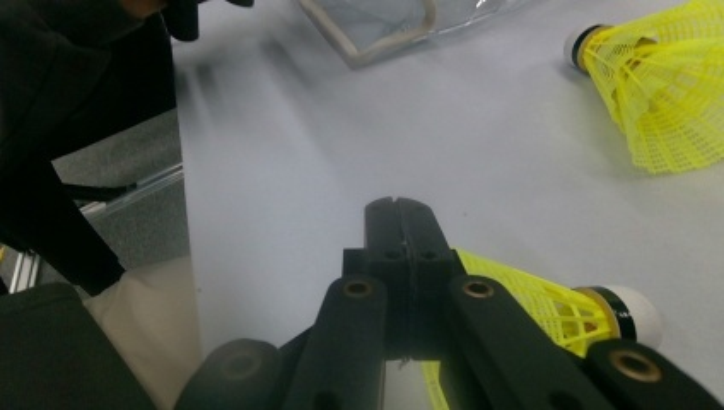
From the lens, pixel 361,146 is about 0.237 m away.
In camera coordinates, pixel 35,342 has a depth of 0.252 m.
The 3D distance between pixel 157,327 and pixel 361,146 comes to 0.222 m.
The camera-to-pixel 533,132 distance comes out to 0.214 m.
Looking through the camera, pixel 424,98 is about 0.253 m away.
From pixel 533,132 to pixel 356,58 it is 0.145 m.
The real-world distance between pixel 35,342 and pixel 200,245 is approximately 0.153 m.
